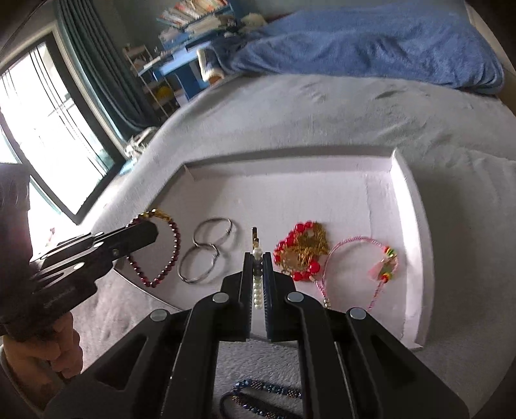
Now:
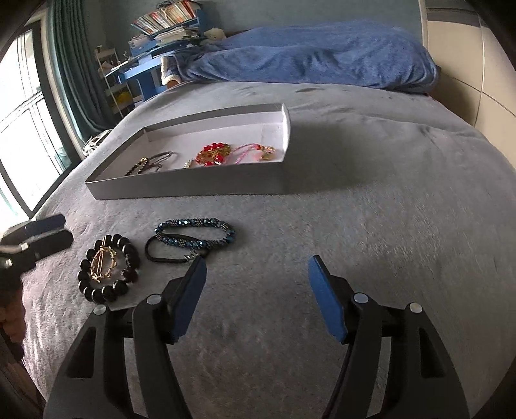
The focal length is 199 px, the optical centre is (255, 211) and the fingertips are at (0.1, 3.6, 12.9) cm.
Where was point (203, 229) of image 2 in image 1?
[297, 400]
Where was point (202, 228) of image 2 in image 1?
[295, 399]
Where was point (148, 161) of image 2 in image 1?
[198, 237]
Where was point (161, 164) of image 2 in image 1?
[219, 250]
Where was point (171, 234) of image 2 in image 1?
[253, 398]
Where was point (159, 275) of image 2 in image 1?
out of view
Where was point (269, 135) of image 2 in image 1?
[379, 205]
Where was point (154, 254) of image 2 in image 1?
[231, 413]
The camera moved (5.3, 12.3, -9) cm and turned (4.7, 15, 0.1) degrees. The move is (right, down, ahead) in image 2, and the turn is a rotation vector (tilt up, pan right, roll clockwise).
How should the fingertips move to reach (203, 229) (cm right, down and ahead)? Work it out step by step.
In image 1: (297, 400)
Lens distortion: too large to triangulate
Depth by eye ≈ 17.2 cm
Right of the camera = (x − centre x) × depth / focal length = (203 − 255) × 17.2 / 199 = -4.5 cm
Down from the camera = (y − centre y) × depth / focal length = (229 − 211) × 17.2 / 199 = 1.6 cm
From the fingertips = (right, down, depth) − fingertips = (-4.5, 1.6, 17.2) − (0.1, 3.6, 12.9) = (-4.6, -2.0, 4.3) cm
Between the fingers? no
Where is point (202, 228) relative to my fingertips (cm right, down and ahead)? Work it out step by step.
In image 1: (295, 399)
Lens distortion: too large to triangulate
Depth by eye ≈ 17.3 cm
Right of the camera ≈ -4.8 cm
Down from the camera ≈ 1.5 cm
From the fingertips = (right, down, depth) − fingertips = (-4.8, 1.5, 17.3) − (0.1, 3.6, 12.9) = (-4.9, -2.1, 4.4) cm
Between the fingers? no
